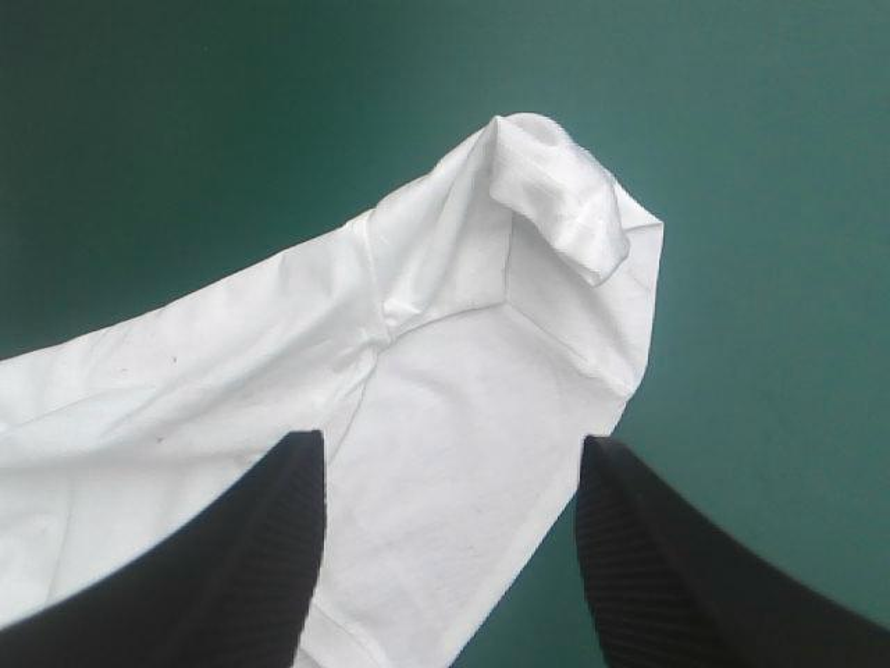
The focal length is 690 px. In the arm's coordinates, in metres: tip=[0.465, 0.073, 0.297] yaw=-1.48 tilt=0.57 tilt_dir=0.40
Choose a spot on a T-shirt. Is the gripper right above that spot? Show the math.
T-shirt: pixel (459, 333)
Where the gripper would land: (523, 449)
Offset right in the image ≈ -0.031 m
Offset up in the image ≈ 0.053 m
Image right, in the arm's axes = (cos(yaw), sin(yaw)) = (cos(-1.48), sin(-1.48)) = (0.091, -0.996)
Image up, in the arm's axes = (-sin(yaw), cos(yaw)) = (0.996, 0.091)
Move = offset right × image right + offset up × image up = -0.031 × (0.091, -0.996) + 0.053 × (0.996, 0.091) = (0.050, 0.036) m
Goal = tip + move = (0.465, 0.073) + (0.050, 0.036) = (0.515, 0.109) m
Length of the move = √(0.050² + 0.036²) = 0.062 m
Lined up (within 0.02 m)? 0.062 ≥ 0.02, so no
